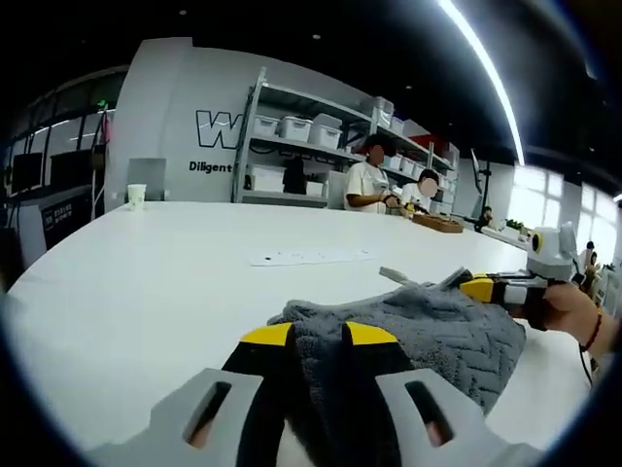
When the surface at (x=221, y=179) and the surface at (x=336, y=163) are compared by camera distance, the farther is the surface at (x=336, y=163).
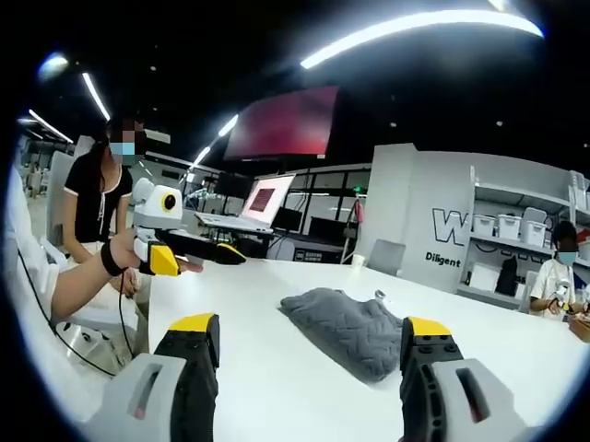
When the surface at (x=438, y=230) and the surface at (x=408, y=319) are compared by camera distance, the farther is the surface at (x=438, y=230).
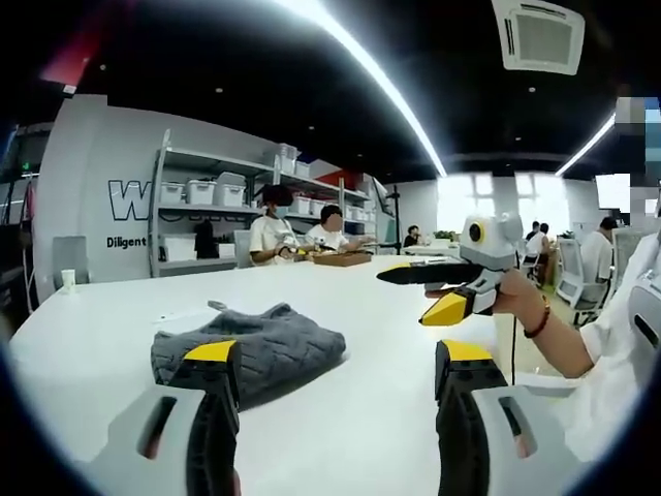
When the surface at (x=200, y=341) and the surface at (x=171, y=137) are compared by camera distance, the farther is the surface at (x=171, y=137).
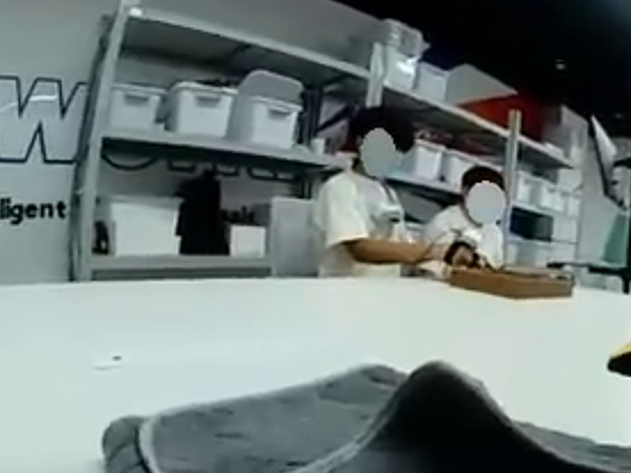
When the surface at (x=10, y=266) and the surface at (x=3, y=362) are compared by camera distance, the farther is the surface at (x=10, y=266).
